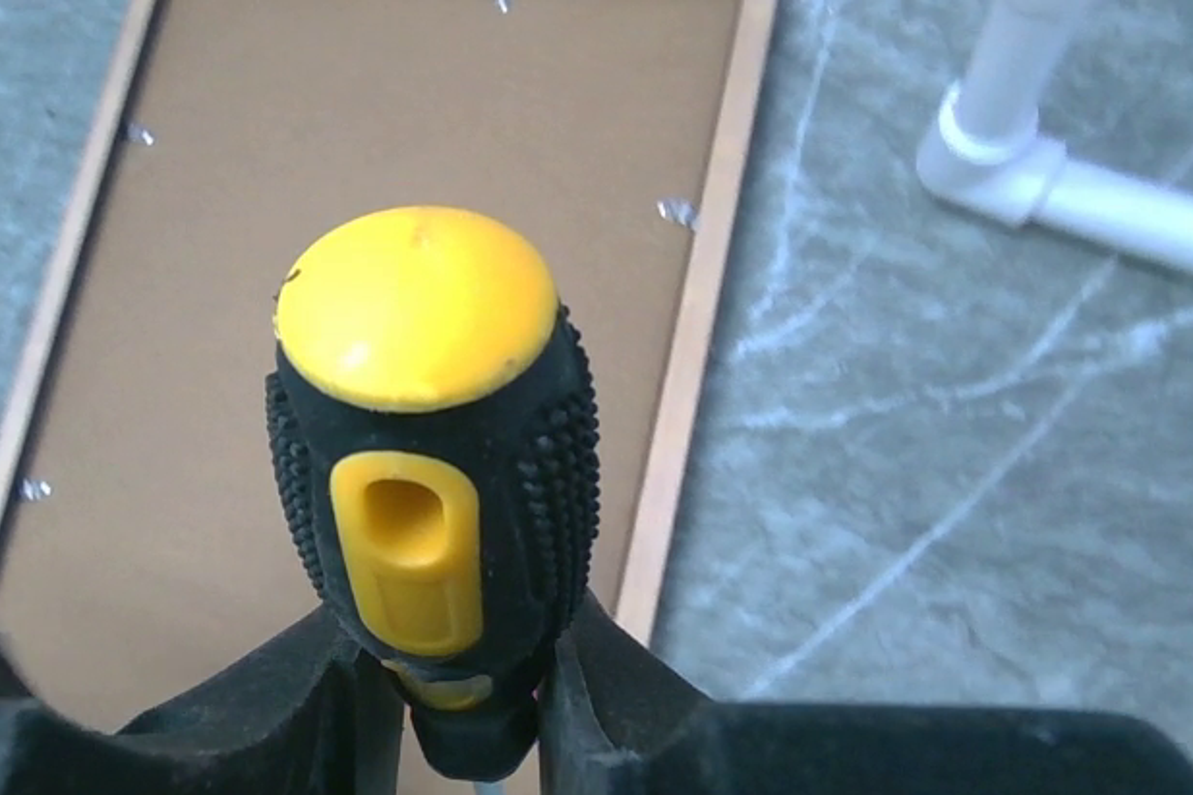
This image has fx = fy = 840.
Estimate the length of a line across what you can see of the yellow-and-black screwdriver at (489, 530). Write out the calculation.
True size ≈ 2.8 cm
Opposite edges: (293, 538), (597, 527)
Size in the image = √((597 - 293)² + (538 - 527)²) = 304 px
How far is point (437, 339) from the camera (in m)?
0.06
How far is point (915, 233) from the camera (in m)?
0.35
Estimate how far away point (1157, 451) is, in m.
0.32
